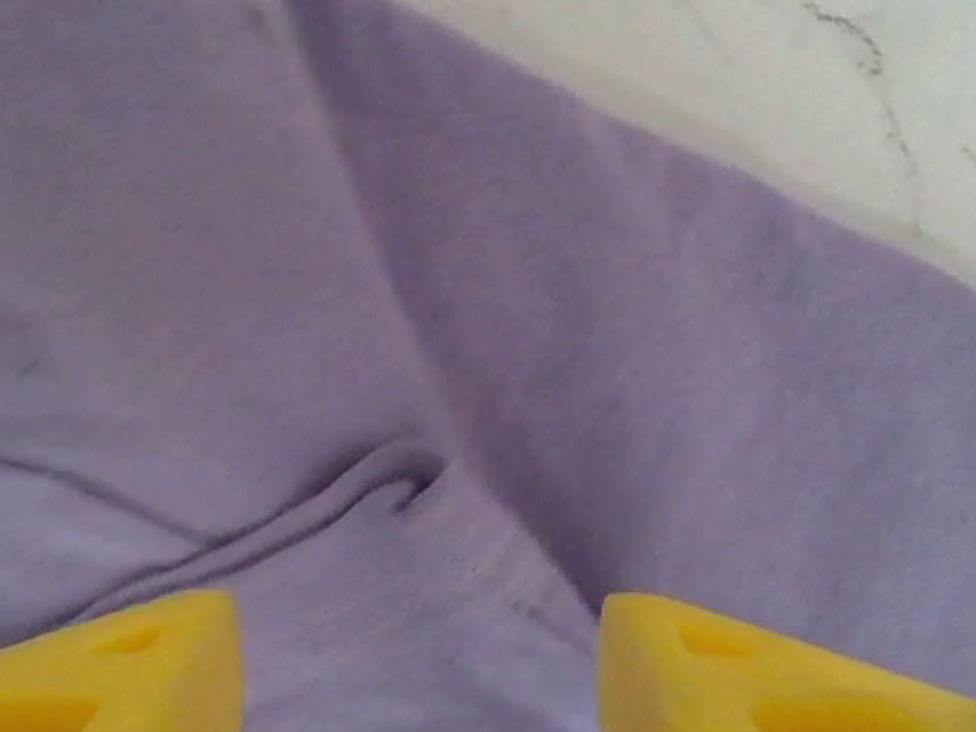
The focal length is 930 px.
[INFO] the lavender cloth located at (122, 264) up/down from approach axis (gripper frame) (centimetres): up 2.5
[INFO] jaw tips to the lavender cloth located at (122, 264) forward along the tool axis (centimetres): 3.9
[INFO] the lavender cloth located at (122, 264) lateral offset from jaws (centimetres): left 3.8
